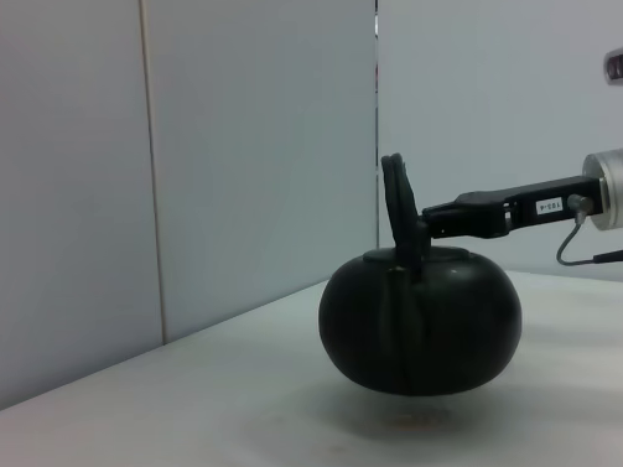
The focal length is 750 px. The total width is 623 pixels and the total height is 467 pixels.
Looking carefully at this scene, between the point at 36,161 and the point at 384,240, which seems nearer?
the point at 36,161

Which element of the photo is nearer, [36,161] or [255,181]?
[36,161]

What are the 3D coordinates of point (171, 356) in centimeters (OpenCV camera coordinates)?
(-12.3, 10.8, 65.7)

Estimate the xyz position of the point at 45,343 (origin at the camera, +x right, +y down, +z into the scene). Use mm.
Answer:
(-207, 86, 580)

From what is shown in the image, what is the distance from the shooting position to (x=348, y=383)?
57.9 centimetres

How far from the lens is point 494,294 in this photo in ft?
1.540

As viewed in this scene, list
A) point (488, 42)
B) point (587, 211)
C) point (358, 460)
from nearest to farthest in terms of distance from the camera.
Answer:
point (358, 460) → point (587, 211) → point (488, 42)

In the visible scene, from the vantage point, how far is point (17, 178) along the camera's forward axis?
54.6 centimetres

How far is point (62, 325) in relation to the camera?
59.2cm

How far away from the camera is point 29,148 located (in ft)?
1.808

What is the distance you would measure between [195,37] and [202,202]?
0.150 metres

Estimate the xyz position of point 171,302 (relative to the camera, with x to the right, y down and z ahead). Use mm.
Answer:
(-130, 65, 695)

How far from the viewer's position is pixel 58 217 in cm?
57.8

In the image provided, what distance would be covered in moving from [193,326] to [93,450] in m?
0.252

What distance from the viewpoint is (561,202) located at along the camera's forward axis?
0.519 metres

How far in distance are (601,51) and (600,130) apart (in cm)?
8.5

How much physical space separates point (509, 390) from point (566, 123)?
0.424 metres

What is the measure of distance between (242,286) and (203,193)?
4.64 inches

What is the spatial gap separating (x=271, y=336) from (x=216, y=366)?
0.091 m

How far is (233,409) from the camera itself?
1.759ft

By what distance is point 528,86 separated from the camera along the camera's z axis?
0.889m

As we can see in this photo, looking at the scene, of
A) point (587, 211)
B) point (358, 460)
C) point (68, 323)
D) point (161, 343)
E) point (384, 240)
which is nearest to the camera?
point (358, 460)

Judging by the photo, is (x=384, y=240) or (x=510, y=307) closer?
(x=510, y=307)
